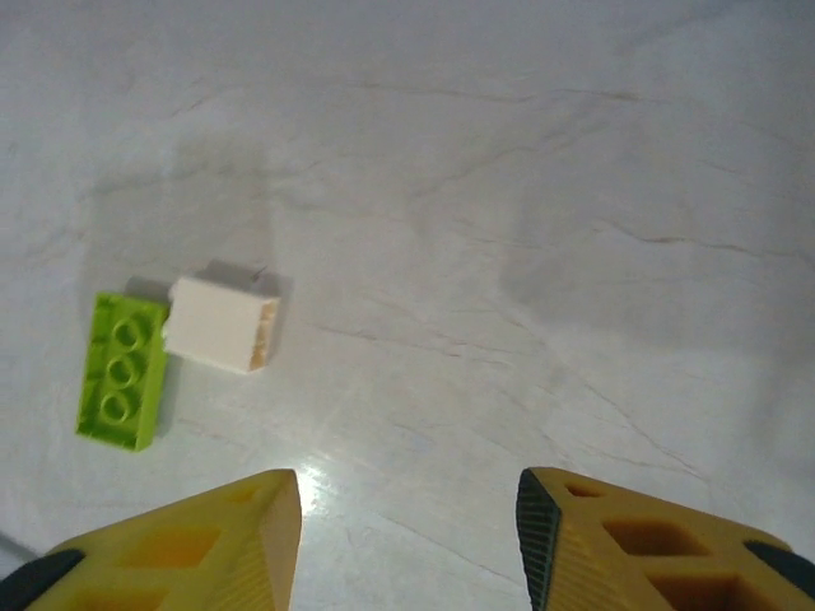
Please say if the green lego @ x=125, y=362 is on the left or right of the tool. Answer in JSON. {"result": "left"}
Report the depth value at the green lego @ x=125, y=362. I need it in metres. Answer in JSON. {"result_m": 0.215}
